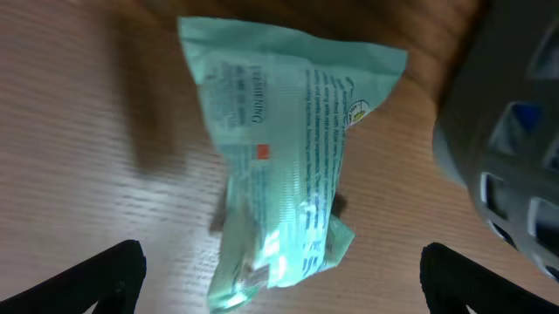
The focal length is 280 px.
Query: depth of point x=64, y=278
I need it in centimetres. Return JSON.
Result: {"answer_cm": 6.7}
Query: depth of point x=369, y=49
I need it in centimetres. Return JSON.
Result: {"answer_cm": 11.1}
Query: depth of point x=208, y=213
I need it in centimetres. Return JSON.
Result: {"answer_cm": 14.8}
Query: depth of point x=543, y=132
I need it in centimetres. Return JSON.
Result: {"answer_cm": 9.6}
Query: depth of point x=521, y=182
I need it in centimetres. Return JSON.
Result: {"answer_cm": 10.2}
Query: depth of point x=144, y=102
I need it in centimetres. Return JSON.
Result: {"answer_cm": 12.4}
